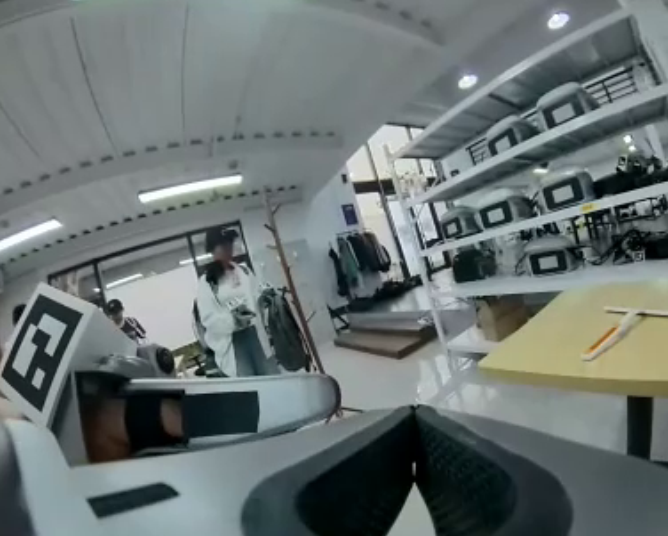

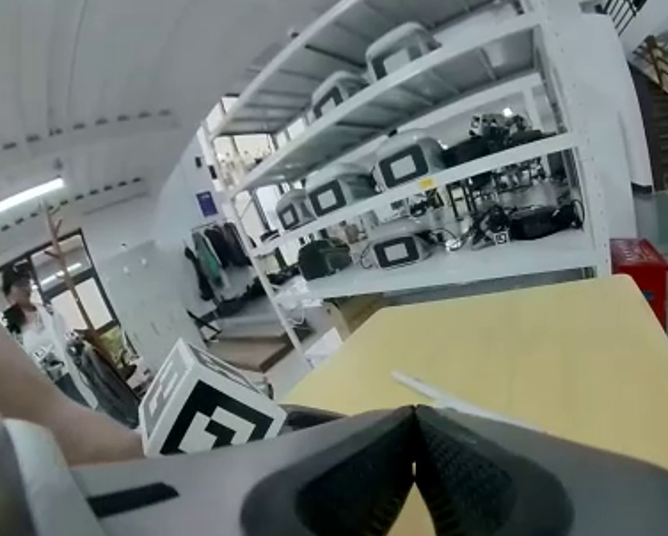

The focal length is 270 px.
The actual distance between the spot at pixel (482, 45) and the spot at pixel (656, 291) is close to 42.6 inches.
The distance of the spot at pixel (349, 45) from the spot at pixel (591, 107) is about 48.2 inches.
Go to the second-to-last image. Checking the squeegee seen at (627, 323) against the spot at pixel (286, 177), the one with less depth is the squeegee seen at (627, 323).
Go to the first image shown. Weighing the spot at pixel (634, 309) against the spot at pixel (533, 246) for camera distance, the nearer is the spot at pixel (634, 309).
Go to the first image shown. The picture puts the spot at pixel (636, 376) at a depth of 8.9 inches.
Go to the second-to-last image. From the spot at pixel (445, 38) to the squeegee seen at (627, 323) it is 101.5 inches.
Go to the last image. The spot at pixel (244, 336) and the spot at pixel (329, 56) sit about 122.2 inches from each other.
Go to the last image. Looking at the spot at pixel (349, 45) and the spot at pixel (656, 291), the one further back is the spot at pixel (349, 45).
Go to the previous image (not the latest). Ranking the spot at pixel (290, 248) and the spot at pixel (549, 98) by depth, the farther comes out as the spot at pixel (290, 248).
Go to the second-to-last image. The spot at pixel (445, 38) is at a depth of 70.2 inches.
